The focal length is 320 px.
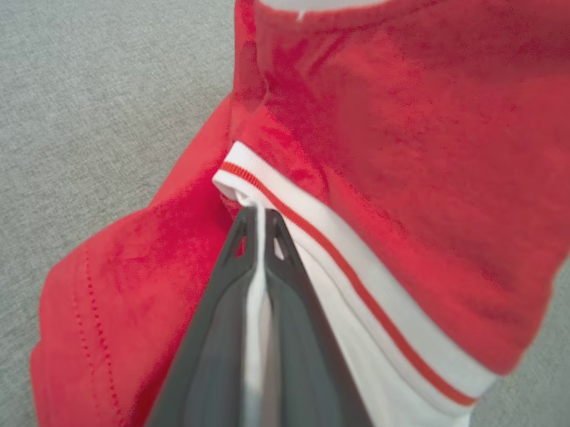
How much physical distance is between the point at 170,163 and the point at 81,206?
1.67 inches

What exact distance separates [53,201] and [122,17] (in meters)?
0.144

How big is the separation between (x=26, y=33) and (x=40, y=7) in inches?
1.41

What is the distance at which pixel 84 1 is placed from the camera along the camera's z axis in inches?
7.59

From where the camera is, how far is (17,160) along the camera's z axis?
0.122 m

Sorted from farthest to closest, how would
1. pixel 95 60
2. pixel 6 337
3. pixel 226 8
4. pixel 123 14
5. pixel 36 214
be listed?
pixel 226 8 > pixel 123 14 > pixel 95 60 > pixel 36 214 > pixel 6 337

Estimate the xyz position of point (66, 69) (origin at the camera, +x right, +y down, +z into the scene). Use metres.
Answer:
(-0.118, -0.078, 0.154)

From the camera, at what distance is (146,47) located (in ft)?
0.585

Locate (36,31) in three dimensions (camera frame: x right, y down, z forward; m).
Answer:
(-0.148, -0.109, 0.165)

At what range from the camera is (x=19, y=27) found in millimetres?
164

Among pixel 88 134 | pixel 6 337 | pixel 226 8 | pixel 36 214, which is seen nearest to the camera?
pixel 6 337

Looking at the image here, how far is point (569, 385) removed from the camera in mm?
172

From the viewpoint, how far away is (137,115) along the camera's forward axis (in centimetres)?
15.0

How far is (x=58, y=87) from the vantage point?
0.480ft

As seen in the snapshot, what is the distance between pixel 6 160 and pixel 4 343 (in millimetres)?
77

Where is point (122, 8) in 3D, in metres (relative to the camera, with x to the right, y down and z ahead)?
(-0.110, -0.141, 0.197)

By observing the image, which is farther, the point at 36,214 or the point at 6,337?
the point at 36,214

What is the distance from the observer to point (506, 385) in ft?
0.502

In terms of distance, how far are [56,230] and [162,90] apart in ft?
0.300

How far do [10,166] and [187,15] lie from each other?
157mm

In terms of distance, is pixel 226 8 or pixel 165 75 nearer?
pixel 165 75

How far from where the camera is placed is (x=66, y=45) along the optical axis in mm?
164

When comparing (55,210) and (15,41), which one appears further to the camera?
(15,41)
